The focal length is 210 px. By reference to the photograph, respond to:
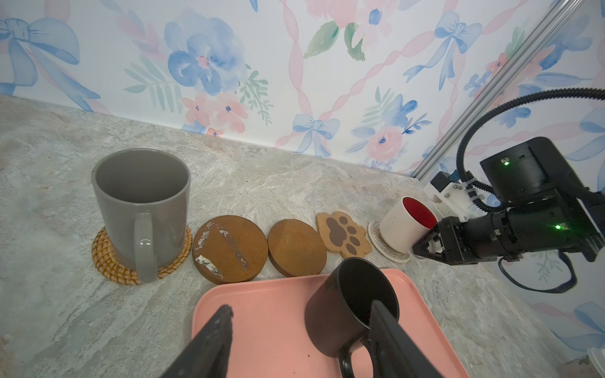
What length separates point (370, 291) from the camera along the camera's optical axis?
28.1 cm

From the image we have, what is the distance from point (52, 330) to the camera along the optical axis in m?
0.20

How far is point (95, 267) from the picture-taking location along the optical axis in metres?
0.25

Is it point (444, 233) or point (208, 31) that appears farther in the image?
point (208, 31)

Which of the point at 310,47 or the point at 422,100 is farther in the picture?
the point at 422,100

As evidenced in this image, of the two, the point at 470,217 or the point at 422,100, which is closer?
the point at 470,217

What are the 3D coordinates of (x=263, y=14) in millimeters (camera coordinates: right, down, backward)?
(-66, -326, -412)

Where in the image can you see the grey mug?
(140, 202)

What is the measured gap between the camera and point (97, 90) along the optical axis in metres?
0.42

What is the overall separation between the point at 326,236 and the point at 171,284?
0.859 feet

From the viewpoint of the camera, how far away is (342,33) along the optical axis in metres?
0.47

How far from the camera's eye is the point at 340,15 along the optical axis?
44.7cm

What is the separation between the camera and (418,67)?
570 millimetres

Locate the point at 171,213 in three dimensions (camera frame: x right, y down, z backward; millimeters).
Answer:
(-128, 19, -215)

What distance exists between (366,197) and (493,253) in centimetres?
30.4

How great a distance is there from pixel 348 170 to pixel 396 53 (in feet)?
1.00

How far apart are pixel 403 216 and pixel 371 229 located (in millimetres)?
89

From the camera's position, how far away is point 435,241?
39.7 cm

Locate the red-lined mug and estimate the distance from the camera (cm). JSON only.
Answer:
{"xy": [402, 225], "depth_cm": 40.9}
